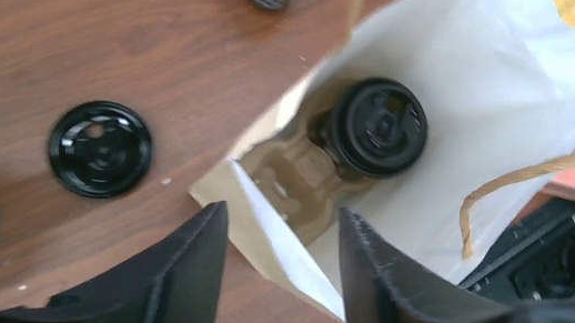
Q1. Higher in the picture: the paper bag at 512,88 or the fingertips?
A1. In the picture, the paper bag at 512,88 appears higher than the fingertips.

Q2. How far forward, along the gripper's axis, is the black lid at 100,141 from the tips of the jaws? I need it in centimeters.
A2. Something like 19.1 cm.

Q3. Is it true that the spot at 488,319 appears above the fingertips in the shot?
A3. No.

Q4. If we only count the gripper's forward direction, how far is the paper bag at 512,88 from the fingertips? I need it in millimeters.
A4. 149 mm or so.

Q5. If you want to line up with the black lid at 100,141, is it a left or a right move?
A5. left

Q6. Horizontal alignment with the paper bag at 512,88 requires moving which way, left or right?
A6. Confirmed: right.

